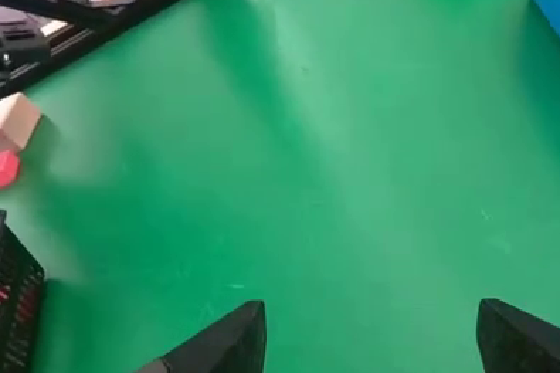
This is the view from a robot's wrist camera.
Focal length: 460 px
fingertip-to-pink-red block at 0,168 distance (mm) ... 443
